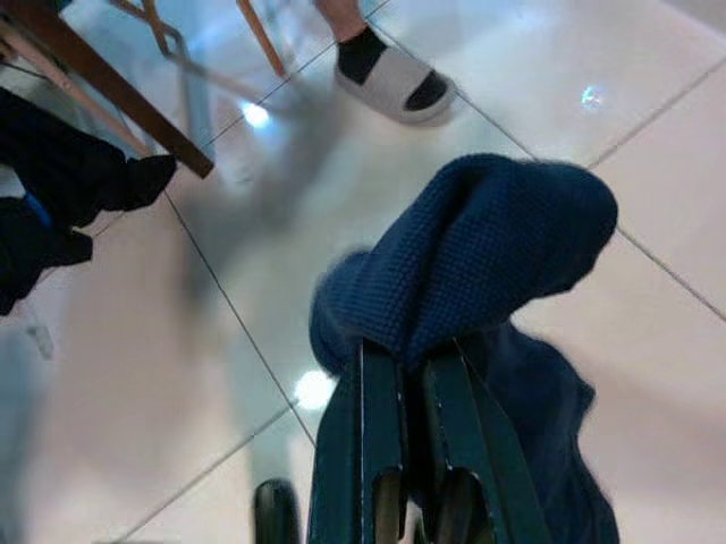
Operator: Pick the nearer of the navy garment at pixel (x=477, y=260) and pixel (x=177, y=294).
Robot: navy garment at pixel (x=477, y=260)
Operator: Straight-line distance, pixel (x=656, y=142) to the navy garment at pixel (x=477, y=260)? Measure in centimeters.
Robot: 79.2
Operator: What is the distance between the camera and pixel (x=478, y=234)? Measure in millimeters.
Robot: 86
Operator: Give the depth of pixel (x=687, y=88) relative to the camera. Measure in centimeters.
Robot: 73.5
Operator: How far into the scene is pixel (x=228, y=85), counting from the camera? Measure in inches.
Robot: 41.1
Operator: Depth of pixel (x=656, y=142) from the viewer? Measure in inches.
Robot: 28.2
